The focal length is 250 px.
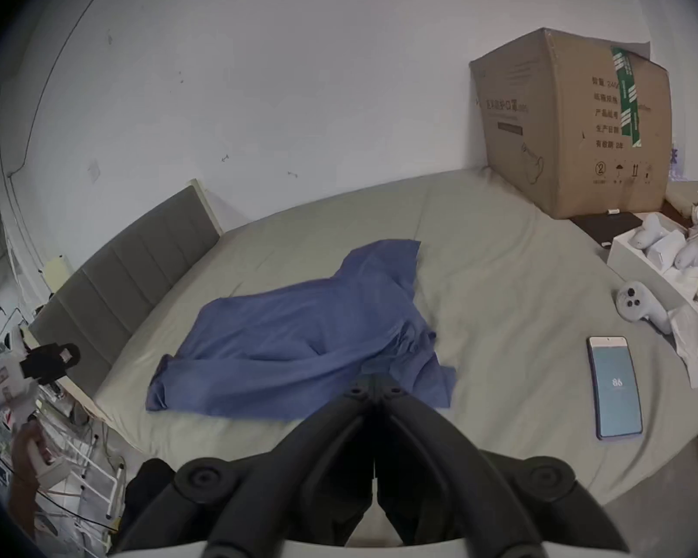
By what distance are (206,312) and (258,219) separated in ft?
2.621

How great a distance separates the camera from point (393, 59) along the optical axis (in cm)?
73.6

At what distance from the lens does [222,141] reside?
1.041 m

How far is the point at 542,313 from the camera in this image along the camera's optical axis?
30.7cm

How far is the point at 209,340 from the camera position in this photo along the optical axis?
0.510 m

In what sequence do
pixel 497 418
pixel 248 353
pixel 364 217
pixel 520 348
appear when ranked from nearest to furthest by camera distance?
pixel 497 418 → pixel 520 348 → pixel 248 353 → pixel 364 217

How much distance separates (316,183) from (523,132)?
3.004ft

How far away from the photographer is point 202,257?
1125 millimetres

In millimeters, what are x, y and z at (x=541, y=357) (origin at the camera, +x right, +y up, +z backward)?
(263, -111, -259)

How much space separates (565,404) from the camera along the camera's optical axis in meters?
0.196

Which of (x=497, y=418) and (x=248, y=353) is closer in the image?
(x=497, y=418)

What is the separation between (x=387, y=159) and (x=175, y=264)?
111.7 centimetres

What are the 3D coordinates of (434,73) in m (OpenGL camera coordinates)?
(0.332, 0.858, -0.742)

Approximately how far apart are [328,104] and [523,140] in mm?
794

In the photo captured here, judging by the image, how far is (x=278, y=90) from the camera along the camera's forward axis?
2.861 ft

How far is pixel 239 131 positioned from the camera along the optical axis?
1.007 m

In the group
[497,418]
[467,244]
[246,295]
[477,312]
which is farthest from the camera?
[246,295]

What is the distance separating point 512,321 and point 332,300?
12.82 inches

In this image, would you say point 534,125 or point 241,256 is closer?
point 534,125

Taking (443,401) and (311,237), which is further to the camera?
(311,237)

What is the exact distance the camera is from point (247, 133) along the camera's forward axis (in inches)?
39.85

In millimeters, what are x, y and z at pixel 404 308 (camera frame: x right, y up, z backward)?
(90, -48, -392)

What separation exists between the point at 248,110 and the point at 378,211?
2.731 feet
